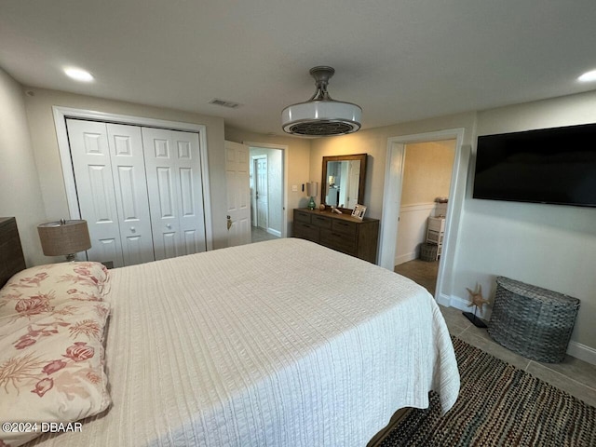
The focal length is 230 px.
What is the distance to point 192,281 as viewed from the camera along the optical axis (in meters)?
1.51

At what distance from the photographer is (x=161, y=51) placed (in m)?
1.40

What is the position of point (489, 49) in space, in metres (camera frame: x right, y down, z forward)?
(1.07, -0.97, 1.29)

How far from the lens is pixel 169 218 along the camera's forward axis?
2.82 m

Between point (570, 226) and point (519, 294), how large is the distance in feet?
2.36

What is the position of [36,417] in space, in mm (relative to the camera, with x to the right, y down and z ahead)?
(-639, 475, 566)

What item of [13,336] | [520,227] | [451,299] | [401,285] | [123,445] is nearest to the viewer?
[123,445]

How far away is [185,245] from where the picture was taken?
2971 mm

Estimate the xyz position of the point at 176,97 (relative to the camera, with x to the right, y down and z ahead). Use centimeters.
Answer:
(-116, -120, 220)

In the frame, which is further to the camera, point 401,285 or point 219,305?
point 401,285

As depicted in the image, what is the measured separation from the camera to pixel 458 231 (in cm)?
265

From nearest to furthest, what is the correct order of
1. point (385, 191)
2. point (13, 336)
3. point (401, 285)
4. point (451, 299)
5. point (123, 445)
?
point (123, 445)
point (13, 336)
point (401, 285)
point (451, 299)
point (385, 191)

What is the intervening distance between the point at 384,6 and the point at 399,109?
162 centimetres

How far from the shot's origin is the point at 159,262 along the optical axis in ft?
6.06

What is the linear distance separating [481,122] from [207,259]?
301cm

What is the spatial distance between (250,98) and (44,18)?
134 cm

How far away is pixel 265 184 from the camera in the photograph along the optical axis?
596 cm

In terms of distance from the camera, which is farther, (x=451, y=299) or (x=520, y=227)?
(x=451, y=299)

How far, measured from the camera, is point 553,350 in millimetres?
1952

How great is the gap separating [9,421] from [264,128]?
345 cm

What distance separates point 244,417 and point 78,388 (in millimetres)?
474

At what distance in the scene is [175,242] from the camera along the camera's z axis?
2.90m

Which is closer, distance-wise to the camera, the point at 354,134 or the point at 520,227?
the point at 520,227
